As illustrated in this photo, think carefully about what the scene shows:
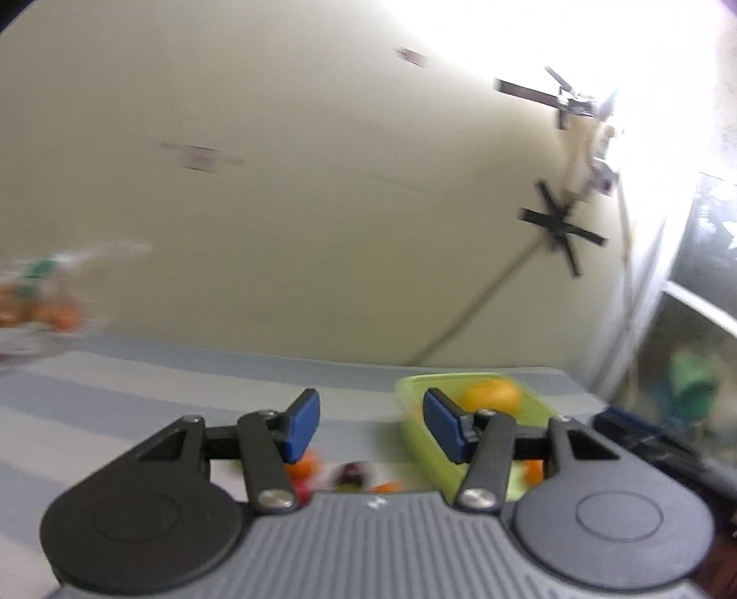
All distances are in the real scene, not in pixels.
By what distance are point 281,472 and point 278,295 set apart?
0.337m

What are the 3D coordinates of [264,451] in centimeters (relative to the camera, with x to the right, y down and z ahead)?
(-2.9, 3.5, 8.0)

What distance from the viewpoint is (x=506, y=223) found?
44.2 centimetres

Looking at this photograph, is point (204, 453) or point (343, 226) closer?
point (204, 453)

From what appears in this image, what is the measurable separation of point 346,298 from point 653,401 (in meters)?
0.656

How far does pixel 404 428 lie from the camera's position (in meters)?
0.343

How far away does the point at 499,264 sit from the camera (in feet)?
1.537

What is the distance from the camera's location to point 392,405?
1.255 ft

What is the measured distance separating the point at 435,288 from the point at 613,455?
39.5 cm

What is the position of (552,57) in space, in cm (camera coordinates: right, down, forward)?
(25.5, -37.6, 34.2)

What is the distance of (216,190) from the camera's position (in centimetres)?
31.4

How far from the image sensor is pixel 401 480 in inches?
10.66

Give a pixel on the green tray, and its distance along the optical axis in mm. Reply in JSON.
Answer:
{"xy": [415, 438], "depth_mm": 305}

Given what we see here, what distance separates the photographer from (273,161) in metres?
0.321

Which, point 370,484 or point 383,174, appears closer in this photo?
point 370,484

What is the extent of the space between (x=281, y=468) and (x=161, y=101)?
369 millimetres

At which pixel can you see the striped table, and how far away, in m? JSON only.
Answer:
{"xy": [115, 392], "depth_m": 0.250}

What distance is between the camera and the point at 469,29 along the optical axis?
30.1cm

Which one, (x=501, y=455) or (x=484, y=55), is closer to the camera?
(x=501, y=455)

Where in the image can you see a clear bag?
[42,295]
